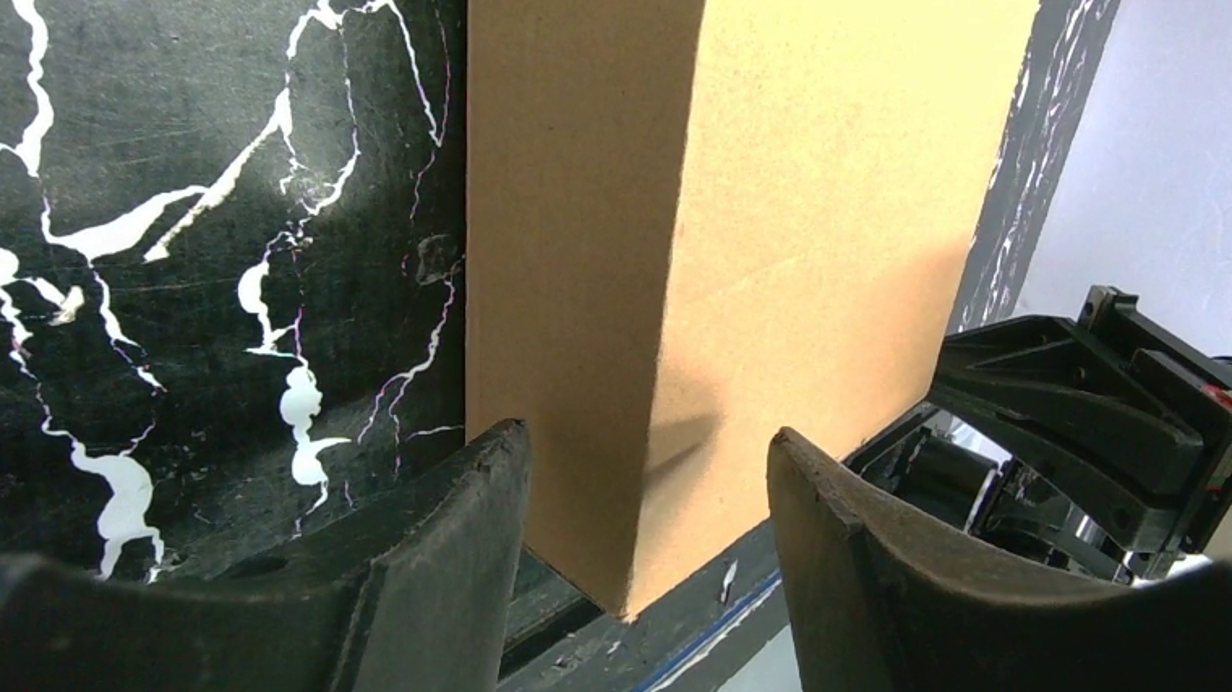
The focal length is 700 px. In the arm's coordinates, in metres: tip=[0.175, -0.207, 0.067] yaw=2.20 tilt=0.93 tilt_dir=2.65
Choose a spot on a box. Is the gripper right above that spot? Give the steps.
Box: at (738, 112)
Spot straight below the gripper: (645, 438)
Gap right in the picture ≈ 0.017 m
Gap up in the picture ≈ 0.066 m
Picture right, in the arm's axes = (cos(yaw), sin(yaw)) = (cos(2.20), sin(2.20)) = (-0.589, 0.808)
Picture up, in the arm's axes = (-sin(yaw), cos(yaw)) = (-0.808, -0.589)
Move = gap right × picture right + gap up × picture up = 0.017 × (-0.589, 0.808) + 0.066 × (-0.808, -0.589) = (-0.063, -0.025) m
Goal = tip + move = (0.175, -0.207) + (-0.063, -0.025) = (0.112, -0.232) m
Length of the move = √((-0.063)² + (-0.025)²) = 0.068 m
Lined up (within 0.02 m)? 0.068 ≥ 0.02, so no
